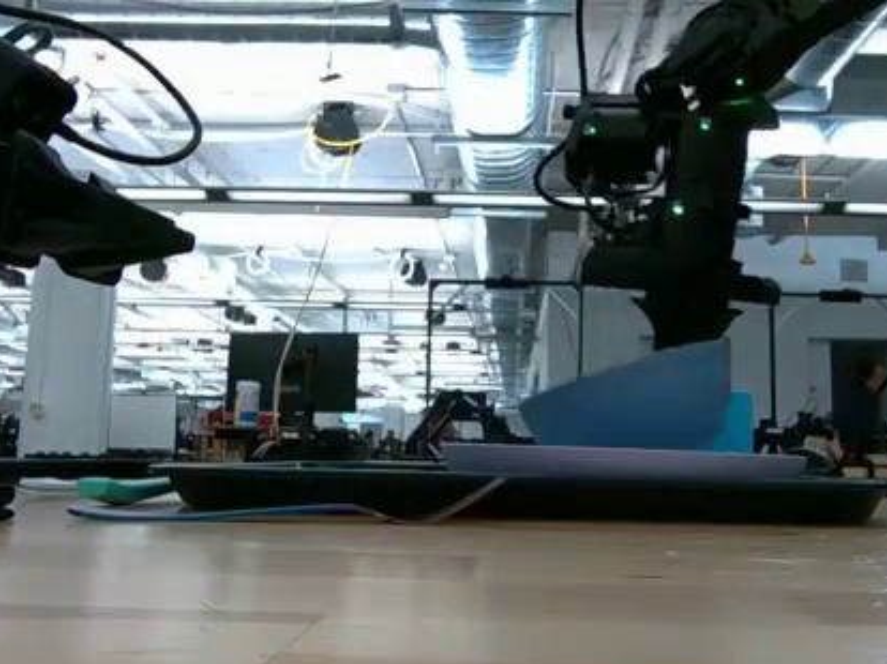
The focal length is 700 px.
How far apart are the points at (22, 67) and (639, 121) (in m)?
0.38
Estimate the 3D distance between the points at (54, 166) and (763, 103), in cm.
44.0
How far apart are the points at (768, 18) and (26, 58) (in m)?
0.46
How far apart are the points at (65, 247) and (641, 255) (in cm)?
33.0
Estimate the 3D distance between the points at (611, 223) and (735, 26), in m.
0.16
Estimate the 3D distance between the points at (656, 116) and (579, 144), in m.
0.06
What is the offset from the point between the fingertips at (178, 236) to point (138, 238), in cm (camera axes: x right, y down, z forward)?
-1.2, 0.6, -2.1
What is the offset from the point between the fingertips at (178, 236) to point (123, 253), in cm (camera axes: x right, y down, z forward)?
-3.8, 0.7, 1.3
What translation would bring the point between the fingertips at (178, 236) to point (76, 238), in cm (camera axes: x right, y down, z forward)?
-3.9, 0.8, -3.1
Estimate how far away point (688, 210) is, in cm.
50.3
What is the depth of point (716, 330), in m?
0.53
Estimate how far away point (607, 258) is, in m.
0.47
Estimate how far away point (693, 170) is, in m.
0.50
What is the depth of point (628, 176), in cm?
53.4
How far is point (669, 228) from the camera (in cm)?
51.3
